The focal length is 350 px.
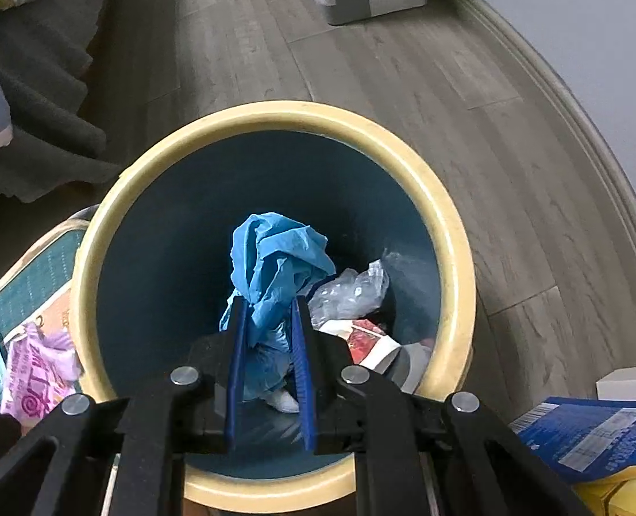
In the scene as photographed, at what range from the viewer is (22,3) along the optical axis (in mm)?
291

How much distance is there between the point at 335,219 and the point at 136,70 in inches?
27.76

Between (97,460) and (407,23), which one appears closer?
(97,460)

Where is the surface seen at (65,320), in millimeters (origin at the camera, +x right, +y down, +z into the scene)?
(-204, 57, 233)

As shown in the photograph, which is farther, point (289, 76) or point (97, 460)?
point (289, 76)

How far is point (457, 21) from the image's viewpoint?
1.867 ft

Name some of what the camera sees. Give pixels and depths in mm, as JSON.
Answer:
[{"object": "round bin", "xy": [447, 216], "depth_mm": 184}, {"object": "crumpled blue cloth", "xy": [274, 262], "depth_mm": 128}, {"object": "pink snack wrapper", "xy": [36, 374], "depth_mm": 119}]

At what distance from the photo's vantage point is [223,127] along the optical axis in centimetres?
23.2

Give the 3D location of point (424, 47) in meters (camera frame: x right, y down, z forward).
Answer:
(0.215, -0.386, 0.558)

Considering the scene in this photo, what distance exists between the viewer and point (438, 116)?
0.509 metres

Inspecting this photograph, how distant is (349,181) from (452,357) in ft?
0.493

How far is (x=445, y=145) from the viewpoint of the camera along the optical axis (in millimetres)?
493

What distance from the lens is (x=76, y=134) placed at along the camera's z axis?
442 millimetres

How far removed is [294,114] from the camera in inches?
8.72

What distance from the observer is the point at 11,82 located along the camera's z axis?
308 mm

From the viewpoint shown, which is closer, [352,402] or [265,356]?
[352,402]

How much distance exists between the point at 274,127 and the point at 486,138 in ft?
1.312

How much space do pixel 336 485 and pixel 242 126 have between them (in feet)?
0.758
